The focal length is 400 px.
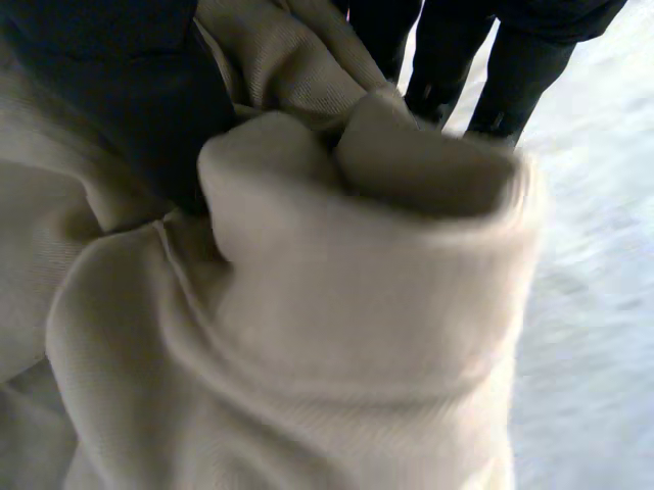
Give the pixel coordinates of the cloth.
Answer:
(357, 306)

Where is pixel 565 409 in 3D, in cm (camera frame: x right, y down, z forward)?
(29.6, 20.6, 48.7)

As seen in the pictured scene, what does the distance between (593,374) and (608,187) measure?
26.0 cm

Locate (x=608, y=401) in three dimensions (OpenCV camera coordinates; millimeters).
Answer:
(343, 193, 480)

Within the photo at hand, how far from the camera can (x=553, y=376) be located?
50.2cm

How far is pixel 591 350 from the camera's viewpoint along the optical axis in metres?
0.502

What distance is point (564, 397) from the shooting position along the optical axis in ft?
1.612

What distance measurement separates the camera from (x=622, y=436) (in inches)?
18.43

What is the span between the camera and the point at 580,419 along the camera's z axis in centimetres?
48.0

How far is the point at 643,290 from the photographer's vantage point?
1.671 ft

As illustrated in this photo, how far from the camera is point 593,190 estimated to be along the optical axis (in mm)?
566

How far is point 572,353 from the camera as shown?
0.506 meters
